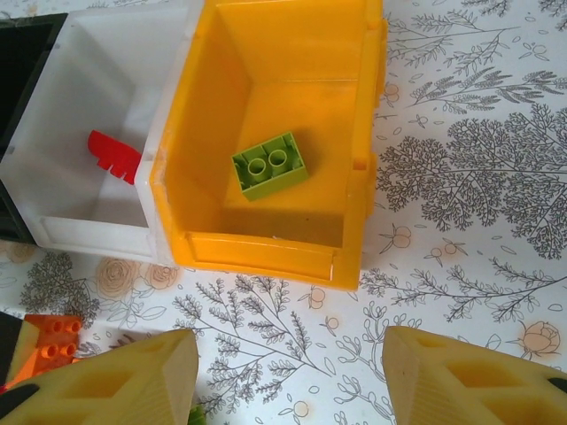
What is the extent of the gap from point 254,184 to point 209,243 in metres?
0.060

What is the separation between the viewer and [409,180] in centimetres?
24.2

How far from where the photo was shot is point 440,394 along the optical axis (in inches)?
2.42

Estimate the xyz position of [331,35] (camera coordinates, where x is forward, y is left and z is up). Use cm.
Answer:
(23.5, -3.1, 12.1)

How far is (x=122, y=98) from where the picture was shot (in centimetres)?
31.1

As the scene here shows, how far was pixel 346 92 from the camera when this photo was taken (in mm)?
274

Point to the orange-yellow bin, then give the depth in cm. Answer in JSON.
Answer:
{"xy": [266, 252], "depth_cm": 20.4}

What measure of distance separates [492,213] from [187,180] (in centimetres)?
19.7

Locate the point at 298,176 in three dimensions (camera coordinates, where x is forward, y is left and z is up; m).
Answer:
(0.248, -0.009, 0.025)

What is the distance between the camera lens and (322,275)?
0.660ft

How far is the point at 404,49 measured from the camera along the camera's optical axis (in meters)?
0.279

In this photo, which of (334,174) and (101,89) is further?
(101,89)

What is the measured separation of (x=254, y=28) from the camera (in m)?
0.240

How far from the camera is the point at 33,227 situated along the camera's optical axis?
25.0cm

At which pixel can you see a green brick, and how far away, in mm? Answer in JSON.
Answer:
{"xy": [270, 166], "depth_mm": 249}

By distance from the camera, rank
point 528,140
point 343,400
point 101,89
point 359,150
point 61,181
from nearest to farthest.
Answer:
point 359,150
point 343,400
point 528,140
point 61,181
point 101,89

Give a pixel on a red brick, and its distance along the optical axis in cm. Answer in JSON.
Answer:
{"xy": [114, 153], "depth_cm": 27.0}

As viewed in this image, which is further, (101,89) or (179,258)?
(101,89)

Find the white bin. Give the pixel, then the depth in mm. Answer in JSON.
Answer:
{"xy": [89, 235], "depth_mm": 242}

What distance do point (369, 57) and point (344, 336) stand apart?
168mm

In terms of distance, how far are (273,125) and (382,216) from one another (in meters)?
0.114
